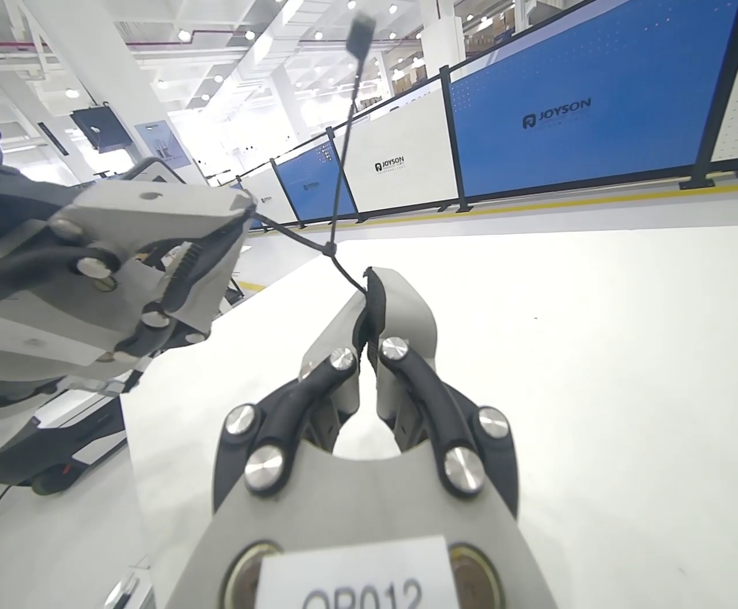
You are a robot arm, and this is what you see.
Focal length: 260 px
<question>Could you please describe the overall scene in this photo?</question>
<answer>Two grey and black robotic grippers are working above a plain white surface, with a thin dark cord running between them. Behind them is a bright, spacious indoor facility with blue and white partition panels and many ceiling lights.</answer>
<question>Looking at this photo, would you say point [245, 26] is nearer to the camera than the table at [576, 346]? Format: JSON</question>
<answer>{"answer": false}</answer>
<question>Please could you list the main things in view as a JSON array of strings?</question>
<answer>["robotic grippers", "thin dark cord", "white table", "blue and white partition panels", "ceiling lights", "white label"]</answer>
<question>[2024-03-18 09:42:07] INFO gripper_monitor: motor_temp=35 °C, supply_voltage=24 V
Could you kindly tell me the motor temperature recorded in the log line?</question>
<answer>35 °C</answer>
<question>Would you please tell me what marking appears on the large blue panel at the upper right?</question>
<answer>It has a dark logo with the word "JOYSON" on it.</answer>
